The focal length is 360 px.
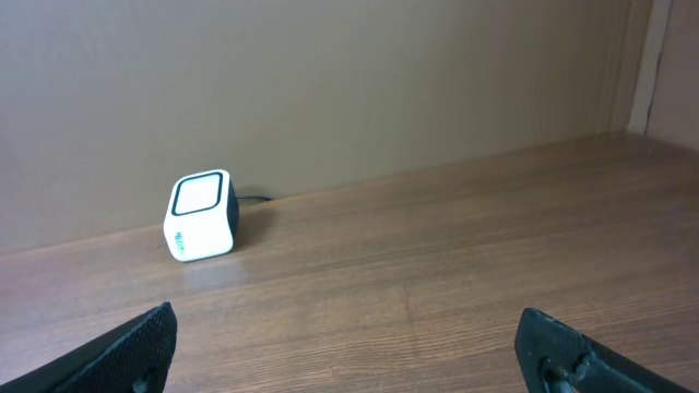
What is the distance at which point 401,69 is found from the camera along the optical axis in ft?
1.849

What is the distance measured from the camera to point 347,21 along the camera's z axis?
528 mm

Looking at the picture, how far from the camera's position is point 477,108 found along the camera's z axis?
0.602 m

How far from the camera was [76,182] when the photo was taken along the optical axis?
593 mm

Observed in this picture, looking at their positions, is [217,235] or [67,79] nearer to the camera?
[217,235]

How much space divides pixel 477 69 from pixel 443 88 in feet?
0.203

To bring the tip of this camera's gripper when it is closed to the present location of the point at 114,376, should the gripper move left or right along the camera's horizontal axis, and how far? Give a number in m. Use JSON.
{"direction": "left", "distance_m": 0.046}

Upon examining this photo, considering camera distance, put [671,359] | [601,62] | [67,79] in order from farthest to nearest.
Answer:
[601,62], [67,79], [671,359]

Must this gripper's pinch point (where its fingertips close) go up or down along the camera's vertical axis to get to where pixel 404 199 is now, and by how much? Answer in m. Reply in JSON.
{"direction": "up", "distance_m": 0.029}

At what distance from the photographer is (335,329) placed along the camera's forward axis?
0.340 m

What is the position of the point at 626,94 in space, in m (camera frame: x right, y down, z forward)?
(0.491, -0.177, 0.615)

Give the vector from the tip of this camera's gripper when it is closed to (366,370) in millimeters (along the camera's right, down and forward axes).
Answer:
(17, 111, 197)

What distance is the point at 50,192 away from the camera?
596mm

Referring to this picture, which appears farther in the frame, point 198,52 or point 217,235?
point 198,52

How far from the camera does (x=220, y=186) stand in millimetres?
531

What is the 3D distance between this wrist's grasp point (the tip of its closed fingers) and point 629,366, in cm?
6.0

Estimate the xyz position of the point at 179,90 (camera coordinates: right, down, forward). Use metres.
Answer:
(-0.258, -0.163, 0.547)

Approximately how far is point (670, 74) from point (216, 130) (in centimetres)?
73.2

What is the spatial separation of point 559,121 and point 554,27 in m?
0.159

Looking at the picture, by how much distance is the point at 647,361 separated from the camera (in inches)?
10.17

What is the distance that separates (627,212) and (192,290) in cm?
53.9

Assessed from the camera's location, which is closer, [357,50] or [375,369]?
[375,369]

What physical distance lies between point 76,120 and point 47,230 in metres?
0.222

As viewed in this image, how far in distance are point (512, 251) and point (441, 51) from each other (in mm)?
334

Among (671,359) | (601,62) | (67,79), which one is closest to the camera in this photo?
(671,359)

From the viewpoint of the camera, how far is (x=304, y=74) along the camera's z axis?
55.4 cm

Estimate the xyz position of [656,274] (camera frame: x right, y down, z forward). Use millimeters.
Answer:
(292, 75, 330)
